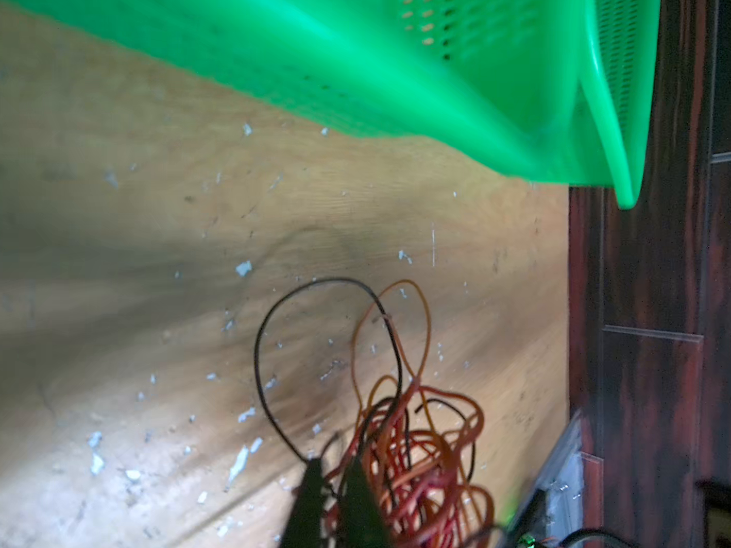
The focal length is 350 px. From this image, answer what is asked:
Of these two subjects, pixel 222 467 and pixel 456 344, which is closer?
pixel 222 467

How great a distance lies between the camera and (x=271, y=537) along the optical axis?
0.538 ft

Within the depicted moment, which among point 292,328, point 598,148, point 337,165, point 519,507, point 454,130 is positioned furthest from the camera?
point 519,507

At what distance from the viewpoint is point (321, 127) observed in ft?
0.598

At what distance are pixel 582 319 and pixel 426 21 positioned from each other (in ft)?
1.871

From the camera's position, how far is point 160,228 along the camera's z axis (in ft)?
0.403

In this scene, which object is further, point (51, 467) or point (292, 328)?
point (292, 328)

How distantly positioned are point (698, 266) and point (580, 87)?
449 mm

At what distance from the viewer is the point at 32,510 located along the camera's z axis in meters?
0.096

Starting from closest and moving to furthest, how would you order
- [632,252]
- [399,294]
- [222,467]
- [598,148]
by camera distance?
[222,467]
[399,294]
[598,148]
[632,252]

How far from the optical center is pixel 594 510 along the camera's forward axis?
64.8cm

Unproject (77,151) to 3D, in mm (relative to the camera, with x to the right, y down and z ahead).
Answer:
(-93, -37, 104)

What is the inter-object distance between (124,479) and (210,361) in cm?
4.7

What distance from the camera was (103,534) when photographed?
11.1 cm

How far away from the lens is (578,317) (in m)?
0.621

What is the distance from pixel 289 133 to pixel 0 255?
11.8 centimetres

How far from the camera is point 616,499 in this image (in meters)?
0.623

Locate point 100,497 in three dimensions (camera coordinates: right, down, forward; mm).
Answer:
(-92, 72, 110)

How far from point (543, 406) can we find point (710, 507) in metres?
0.377

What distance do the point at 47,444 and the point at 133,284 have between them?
5.3 cm

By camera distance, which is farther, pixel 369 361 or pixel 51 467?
pixel 369 361

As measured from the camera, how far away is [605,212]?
0.579m

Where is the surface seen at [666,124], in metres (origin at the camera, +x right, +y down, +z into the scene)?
(0.407, -0.192, 0.523)
